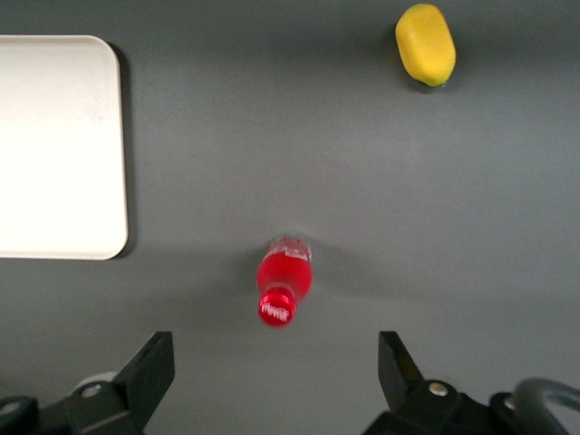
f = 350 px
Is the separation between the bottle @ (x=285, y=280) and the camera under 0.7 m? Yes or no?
yes
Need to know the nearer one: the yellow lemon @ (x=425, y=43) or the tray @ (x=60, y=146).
the yellow lemon
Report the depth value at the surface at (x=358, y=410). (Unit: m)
about 0.448 m
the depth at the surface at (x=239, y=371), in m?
about 0.446 m
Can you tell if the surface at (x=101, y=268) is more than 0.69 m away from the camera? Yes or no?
no
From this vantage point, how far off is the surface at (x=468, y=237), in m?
about 0.419 m
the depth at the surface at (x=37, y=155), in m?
about 0.423 m
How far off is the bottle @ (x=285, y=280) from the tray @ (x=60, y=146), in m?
about 0.339 m
